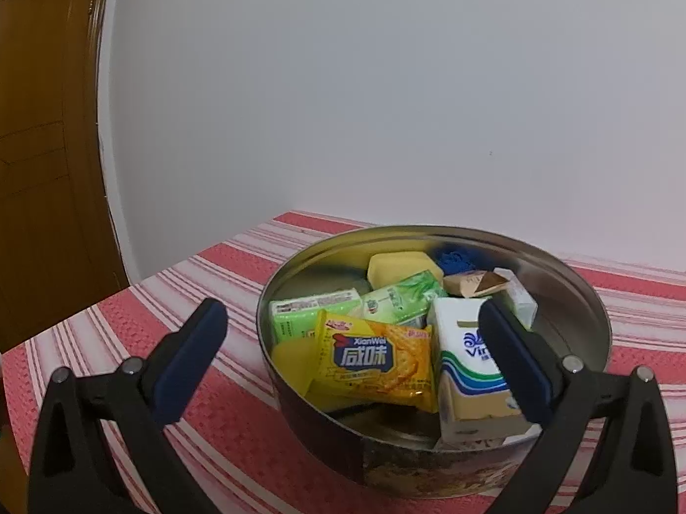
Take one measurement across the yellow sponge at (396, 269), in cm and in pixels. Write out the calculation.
Actual size ~ 8.4 cm
Edge pixels: (367, 271), (440, 268)
Size in pixels = sqrt((440 - 367)**2 + (271 - 268)**2) = 73 px
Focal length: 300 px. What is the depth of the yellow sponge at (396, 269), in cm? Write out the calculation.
Depth = focal length * actual size / size in pixels = 300 * 8.4 / 73 = 34.5 cm
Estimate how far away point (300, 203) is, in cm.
63.2
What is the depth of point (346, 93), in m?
0.504
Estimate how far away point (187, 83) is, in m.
0.712
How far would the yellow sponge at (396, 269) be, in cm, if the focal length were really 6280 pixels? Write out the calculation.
Depth = focal length * actual size / size in pixels = 6280 * 8.4 / 73 = 722.6 cm
